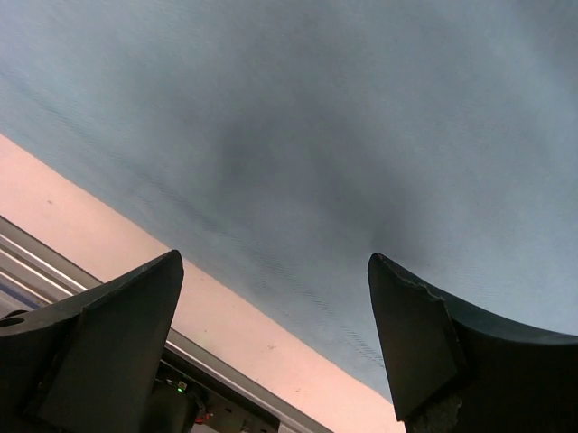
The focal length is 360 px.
Please compare the point at (165, 300) and the point at (546, 57) and say which is nearer to the camera. The point at (546, 57)
Please compare the point at (18, 133) and the point at (503, 162) and say which is nearer to the camera. The point at (503, 162)
Please compare the point at (502, 210) and the point at (107, 373) and say which is nearer to the camera. The point at (107, 373)
What distance separates the point at (473, 48) from the camera? ~10.3 cm
